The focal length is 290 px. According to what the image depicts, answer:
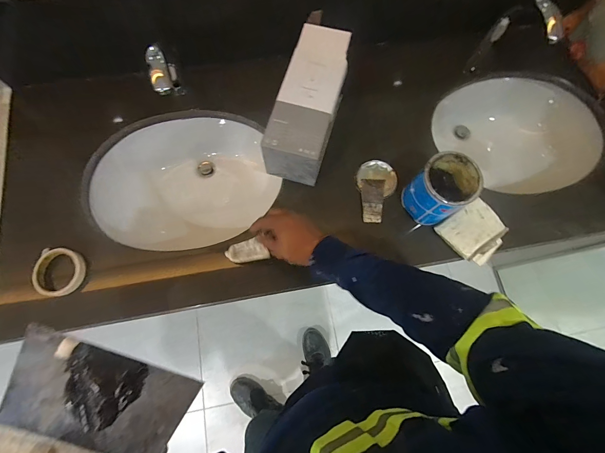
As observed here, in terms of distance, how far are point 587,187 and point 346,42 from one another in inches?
26.61

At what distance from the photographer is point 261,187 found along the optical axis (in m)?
0.85

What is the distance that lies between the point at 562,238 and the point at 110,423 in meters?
1.17

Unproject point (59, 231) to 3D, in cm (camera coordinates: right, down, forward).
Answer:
(-54.5, 1.2, 66.1)

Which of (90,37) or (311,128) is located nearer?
(311,128)

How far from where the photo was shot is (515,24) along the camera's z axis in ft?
2.60

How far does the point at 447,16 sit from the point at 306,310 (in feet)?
3.88

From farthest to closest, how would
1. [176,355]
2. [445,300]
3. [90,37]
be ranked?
[176,355]
[90,37]
[445,300]

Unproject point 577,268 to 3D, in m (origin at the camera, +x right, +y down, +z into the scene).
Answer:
(1.674, 0.258, 1.798)

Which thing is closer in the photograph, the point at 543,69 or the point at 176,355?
the point at 543,69

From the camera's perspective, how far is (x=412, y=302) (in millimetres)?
393

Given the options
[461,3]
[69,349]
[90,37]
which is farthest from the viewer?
[90,37]

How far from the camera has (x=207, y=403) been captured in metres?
1.26

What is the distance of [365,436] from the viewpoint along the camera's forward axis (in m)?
0.28

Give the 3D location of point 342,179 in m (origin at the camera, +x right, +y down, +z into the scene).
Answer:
(0.092, -0.108, 0.680)

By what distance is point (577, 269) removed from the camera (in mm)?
1800

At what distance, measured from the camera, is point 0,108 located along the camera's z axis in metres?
0.69

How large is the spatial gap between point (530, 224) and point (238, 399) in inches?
49.63

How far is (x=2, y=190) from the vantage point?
2.105 feet

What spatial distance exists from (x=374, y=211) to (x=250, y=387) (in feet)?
3.19

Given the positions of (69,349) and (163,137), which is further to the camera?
(163,137)

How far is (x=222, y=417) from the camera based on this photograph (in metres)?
1.26

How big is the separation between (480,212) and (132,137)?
0.90m
